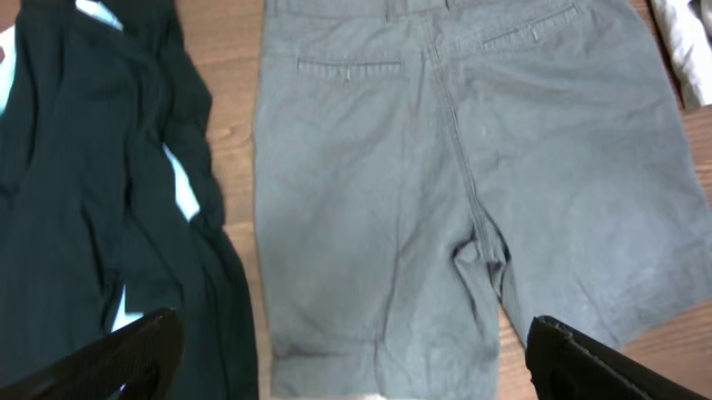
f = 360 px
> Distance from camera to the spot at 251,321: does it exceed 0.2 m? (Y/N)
Y
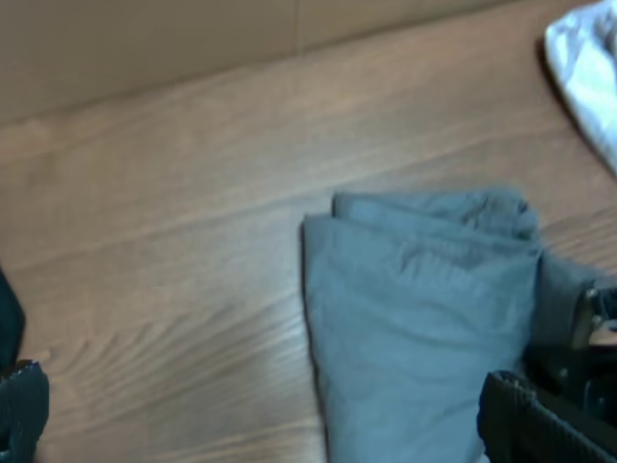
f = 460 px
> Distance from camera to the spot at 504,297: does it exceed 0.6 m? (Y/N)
N
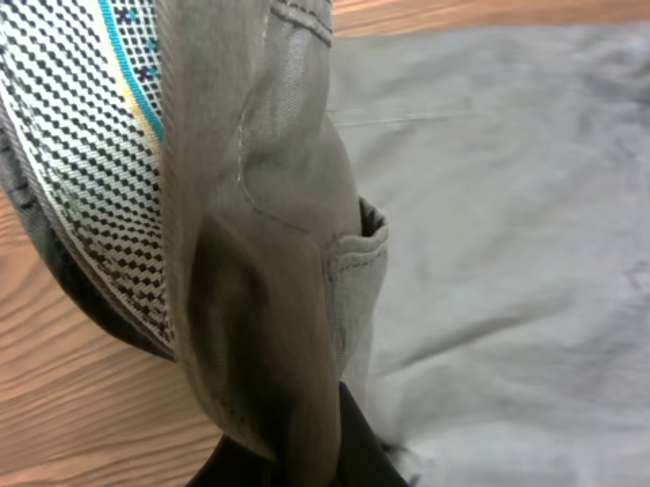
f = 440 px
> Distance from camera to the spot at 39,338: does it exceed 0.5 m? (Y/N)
N
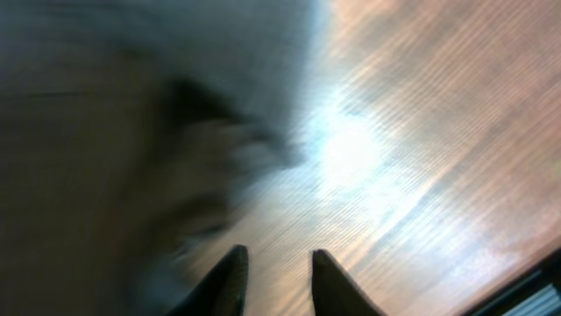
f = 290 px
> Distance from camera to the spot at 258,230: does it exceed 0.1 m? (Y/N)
Y
